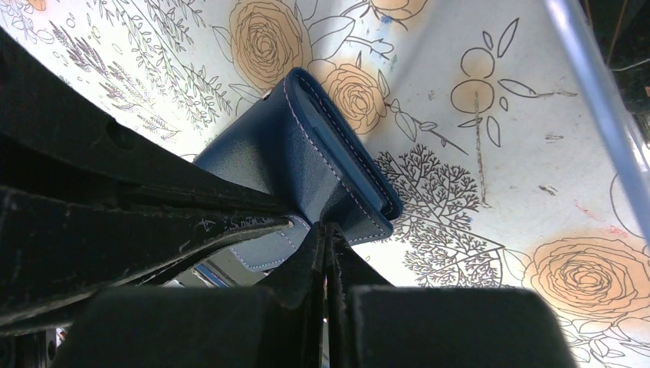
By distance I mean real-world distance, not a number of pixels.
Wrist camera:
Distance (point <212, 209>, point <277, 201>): 0.036 m
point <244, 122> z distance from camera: 0.138 m
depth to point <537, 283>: 0.126 m
